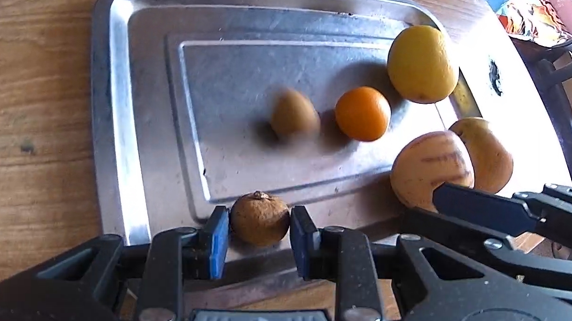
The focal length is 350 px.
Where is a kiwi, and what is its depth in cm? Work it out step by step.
Location: (294, 114)
Opposite edges: (289, 89), (298, 139)
Apparent span = sqrt((298 - 289)**2 + (139 - 89)**2) = 51 px
Physical span ~ 3.0 cm
Distance from the camera = focal length * physical span / apparent span = 350 * 3.0 / 51 = 20.6 cm
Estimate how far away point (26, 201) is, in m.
0.144
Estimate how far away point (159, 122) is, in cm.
18.5
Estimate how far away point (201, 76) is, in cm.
20.6
